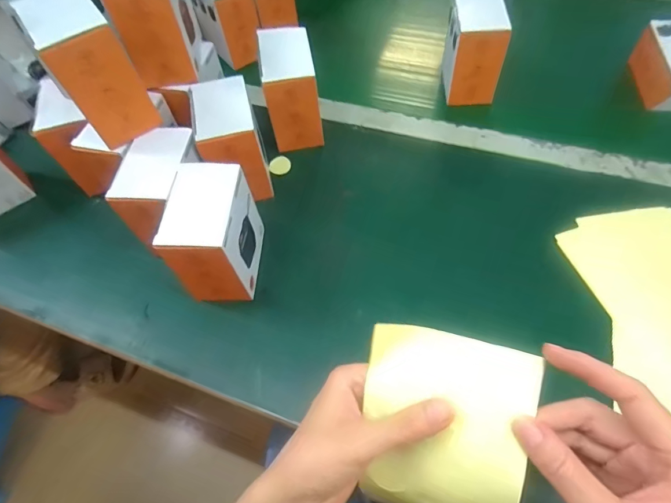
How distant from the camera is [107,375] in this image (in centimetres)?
119.0

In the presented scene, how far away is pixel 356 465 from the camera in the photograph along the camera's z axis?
10.42 inches

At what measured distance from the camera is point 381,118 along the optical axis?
23.41 inches

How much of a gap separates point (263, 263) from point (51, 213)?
32.7 cm

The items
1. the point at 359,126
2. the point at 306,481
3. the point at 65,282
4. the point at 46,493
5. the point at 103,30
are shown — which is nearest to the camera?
the point at 306,481

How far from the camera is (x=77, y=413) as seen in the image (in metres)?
1.181

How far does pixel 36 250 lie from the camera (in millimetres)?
551

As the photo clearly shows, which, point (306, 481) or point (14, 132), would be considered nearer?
point (306, 481)

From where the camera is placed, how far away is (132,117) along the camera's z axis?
43.0cm

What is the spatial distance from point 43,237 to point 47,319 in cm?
14.3

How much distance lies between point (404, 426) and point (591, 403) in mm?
112

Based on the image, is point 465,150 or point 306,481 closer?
point 306,481

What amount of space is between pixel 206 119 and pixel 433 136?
30.1 cm

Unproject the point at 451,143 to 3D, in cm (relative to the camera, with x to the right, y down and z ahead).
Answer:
(15.8, -14.8, 56.6)

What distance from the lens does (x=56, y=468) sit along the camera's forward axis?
1.147 metres

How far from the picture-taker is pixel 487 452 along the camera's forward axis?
254 millimetres

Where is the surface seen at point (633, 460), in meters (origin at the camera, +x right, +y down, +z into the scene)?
(0.167, 0.118, 0.233)

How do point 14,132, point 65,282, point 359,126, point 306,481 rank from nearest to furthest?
point 306,481, point 65,282, point 359,126, point 14,132

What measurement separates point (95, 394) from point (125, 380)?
0.084 meters

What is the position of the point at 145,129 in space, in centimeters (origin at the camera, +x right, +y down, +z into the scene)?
(-20.7, -13.3, 45.1)

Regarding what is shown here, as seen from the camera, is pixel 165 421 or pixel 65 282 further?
pixel 165 421

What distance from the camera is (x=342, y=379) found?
29.3 cm

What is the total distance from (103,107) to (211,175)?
124mm
